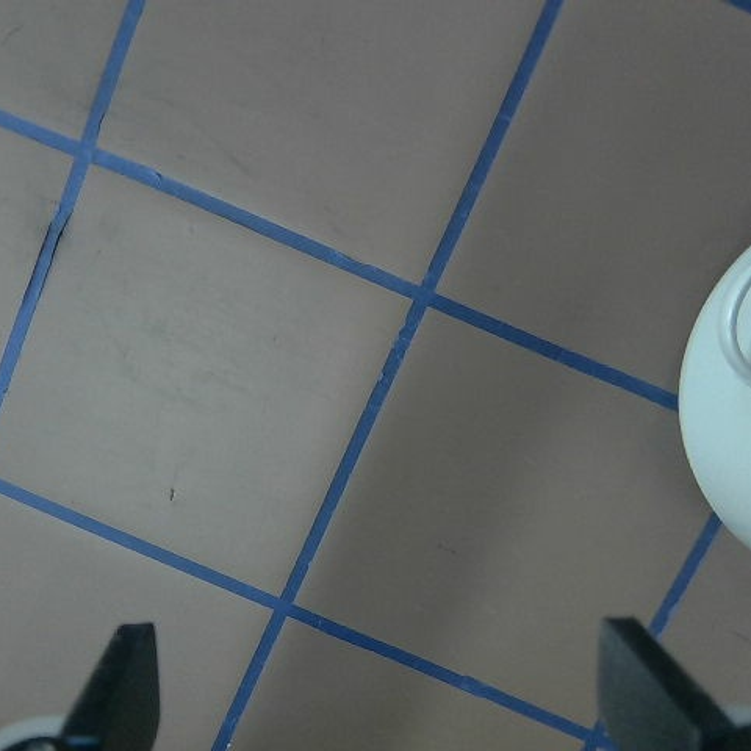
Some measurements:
Prompt: Estimate the straight-line distance from the gripper tips to the pot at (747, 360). (Unit: millimeters) Leave out the unit.
Response: 304

